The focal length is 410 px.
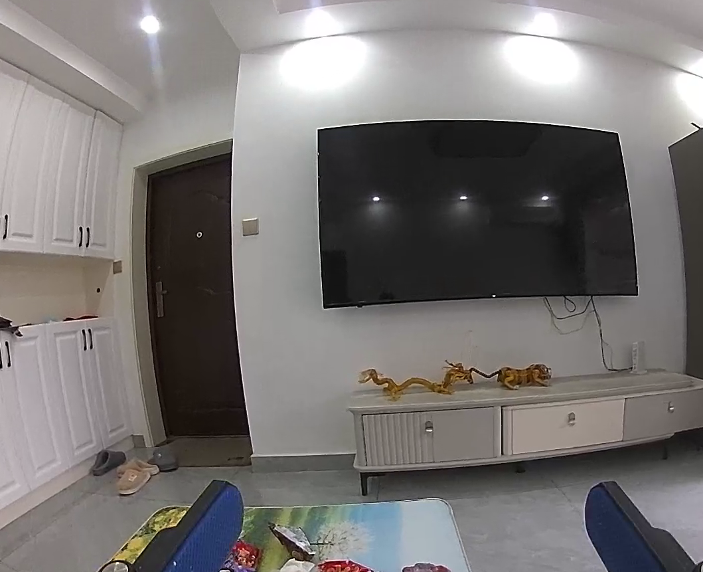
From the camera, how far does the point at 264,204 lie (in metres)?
2.051

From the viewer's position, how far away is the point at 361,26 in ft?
6.520

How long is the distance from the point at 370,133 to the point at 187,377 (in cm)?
200.7

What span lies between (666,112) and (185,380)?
3630 millimetres

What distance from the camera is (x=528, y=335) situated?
71.92 inches

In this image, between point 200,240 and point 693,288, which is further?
point 200,240

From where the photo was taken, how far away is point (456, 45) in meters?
1.964

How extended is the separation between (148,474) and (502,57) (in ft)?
9.904

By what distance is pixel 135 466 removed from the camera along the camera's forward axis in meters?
1.938

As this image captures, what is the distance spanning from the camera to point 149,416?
2568mm

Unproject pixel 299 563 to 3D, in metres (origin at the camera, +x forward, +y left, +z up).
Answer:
(0.462, 0.086, -0.368)

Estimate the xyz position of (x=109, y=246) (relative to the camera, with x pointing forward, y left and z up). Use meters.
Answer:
(2.548, 1.724, 0.358)

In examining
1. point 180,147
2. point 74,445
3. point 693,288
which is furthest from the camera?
point 180,147

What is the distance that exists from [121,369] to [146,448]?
58.7 cm

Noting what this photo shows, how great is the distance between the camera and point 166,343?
2.752m

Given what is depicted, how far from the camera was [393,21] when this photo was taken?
1945 millimetres

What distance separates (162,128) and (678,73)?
11.456 feet

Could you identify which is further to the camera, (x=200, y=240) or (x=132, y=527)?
(x=200, y=240)

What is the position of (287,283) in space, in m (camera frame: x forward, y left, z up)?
(2.002, 0.313, 0.019)

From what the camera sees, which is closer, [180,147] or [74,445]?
[74,445]

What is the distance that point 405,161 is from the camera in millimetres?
1879

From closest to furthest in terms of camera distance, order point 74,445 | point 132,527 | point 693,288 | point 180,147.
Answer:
1. point 132,527
2. point 693,288
3. point 74,445
4. point 180,147

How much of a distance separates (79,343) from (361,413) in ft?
6.104
